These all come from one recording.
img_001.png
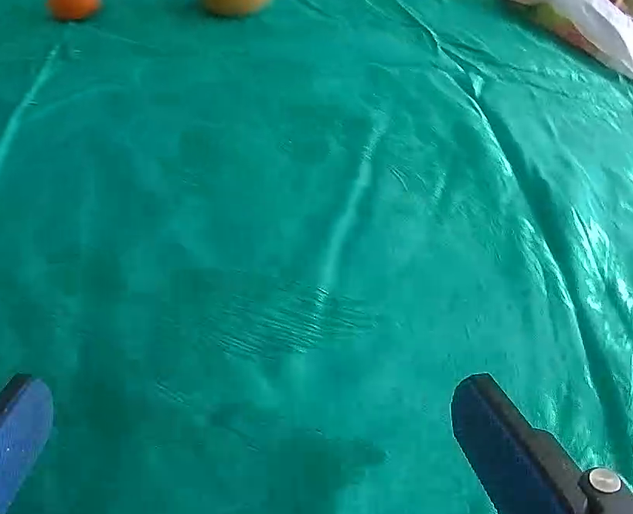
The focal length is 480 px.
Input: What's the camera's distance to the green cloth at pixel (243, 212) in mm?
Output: The camera sees the green cloth at pixel (243, 212) at a depth of 170 mm.
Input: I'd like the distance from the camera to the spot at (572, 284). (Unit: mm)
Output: The spot at (572, 284) has a depth from the camera of 184 mm.
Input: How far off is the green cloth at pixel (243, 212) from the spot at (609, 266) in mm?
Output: As the crow flies, the spot at (609, 266) to the green cloth at pixel (243, 212) is 170 mm.
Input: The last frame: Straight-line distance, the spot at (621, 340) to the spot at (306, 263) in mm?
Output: As the crow flies, the spot at (621, 340) to the spot at (306, 263) is 138 mm.
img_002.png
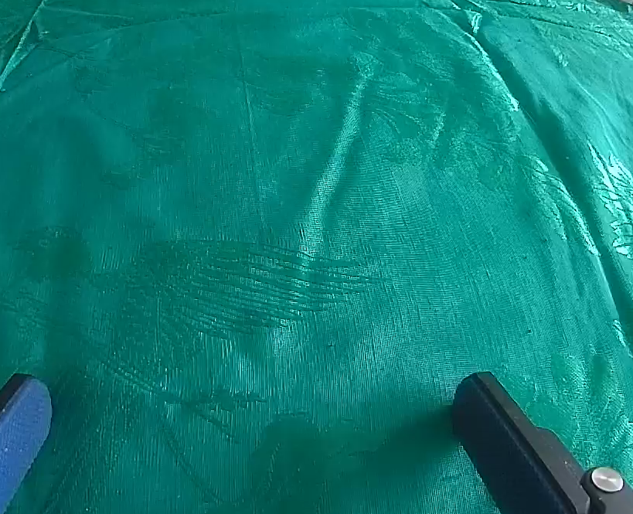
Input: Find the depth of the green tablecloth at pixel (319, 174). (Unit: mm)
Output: The green tablecloth at pixel (319, 174) has a depth from the camera of 157 mm.
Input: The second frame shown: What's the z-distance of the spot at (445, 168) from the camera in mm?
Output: The spot at (445, 168) sits 165 mm from the camera.
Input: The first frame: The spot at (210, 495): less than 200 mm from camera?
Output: Yes.
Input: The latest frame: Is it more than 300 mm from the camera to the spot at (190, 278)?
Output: No.
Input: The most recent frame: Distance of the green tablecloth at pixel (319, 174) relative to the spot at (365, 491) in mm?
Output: The vector from the spot at (365, 491) to the green tablecloth at pixel (319, 174) has a length of 99 mm.
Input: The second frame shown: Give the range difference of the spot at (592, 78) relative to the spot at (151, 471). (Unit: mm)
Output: The distance from the camera to the spot at (592, 78) exceeds that to the spot at (151, 471) by 124 mm.
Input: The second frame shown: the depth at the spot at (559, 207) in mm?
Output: The camera is separated from the spot at (559, 207) by 161 mm.
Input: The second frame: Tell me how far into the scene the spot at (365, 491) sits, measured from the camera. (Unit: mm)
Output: Measured from the camera, the spot at (365, 491) is 103 mm away.
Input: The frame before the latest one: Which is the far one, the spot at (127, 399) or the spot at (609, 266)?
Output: Of the spot at (127, 399) and the spot at (609, 266), the one sitting further away is the spot at (609, 266).
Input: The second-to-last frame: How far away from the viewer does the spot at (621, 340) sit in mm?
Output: The camera sees the spot at (621, 340) at a depth of 170 mm.
